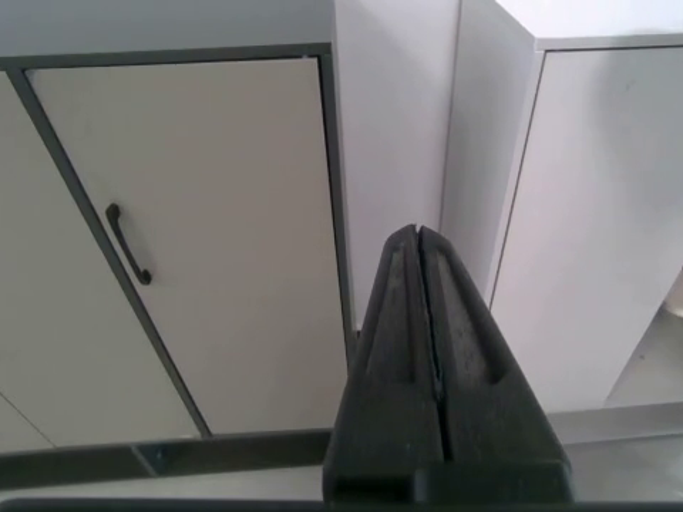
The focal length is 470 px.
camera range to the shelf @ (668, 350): 0.82 meters
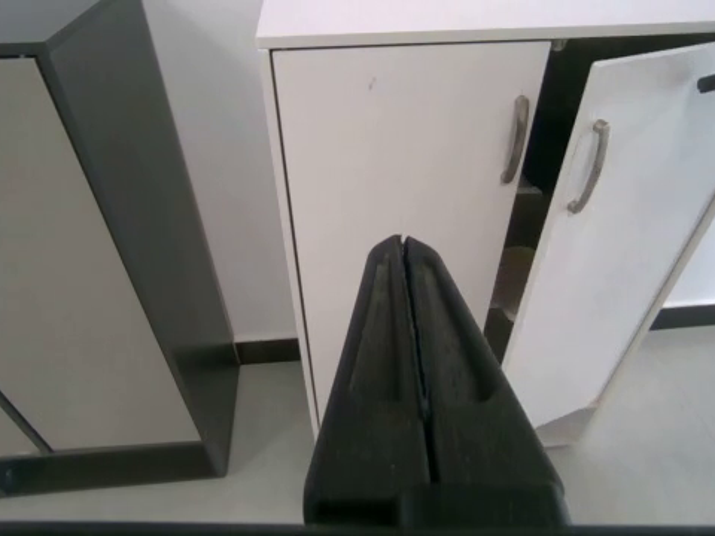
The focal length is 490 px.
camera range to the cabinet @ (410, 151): 0.47 meters
